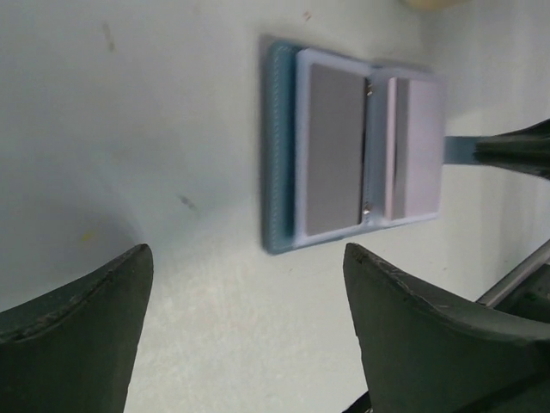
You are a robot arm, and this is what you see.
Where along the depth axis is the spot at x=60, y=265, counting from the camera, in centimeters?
13.1 cm

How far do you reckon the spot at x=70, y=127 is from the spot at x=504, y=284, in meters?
0.444 m

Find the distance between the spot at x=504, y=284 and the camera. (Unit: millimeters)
413 mm

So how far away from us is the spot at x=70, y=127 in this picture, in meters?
0.128 m

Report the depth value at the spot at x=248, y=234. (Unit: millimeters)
184 mm

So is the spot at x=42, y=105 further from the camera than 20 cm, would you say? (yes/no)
no

